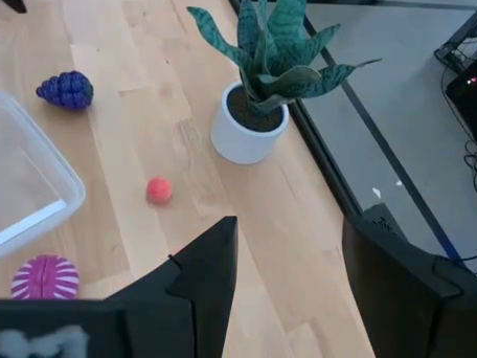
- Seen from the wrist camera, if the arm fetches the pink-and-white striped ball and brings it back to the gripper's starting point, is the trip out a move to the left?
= yes
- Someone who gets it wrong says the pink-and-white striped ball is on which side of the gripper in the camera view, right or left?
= right
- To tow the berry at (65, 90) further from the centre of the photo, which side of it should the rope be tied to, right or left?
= left
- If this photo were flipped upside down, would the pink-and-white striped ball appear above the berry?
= yes
